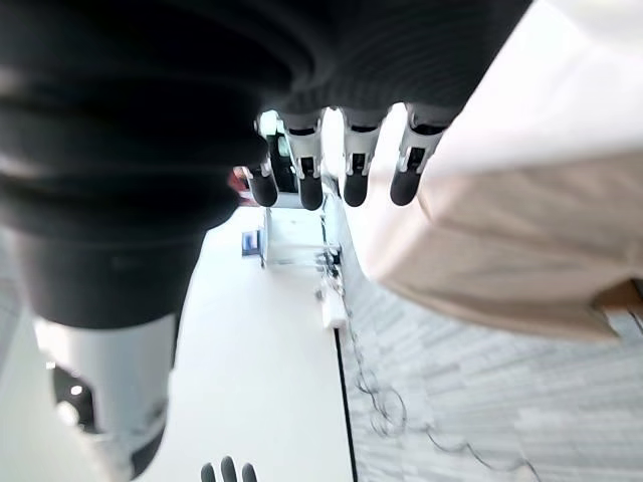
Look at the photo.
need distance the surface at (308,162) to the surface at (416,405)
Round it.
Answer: Approx. 129 centimetres
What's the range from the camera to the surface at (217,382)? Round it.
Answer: Approx. 173 centimetres
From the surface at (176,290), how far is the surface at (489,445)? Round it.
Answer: Approx. 108 centimetres
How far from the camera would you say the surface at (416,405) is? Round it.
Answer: Approx. 121 centimetres
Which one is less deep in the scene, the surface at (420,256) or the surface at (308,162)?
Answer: The surface at (308,162)
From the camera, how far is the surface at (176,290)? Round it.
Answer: Approx. 8 centimetres
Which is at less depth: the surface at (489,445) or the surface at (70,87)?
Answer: The surface at (70,87)
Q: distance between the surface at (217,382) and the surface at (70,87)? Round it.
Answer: Approx. 188 centimetres
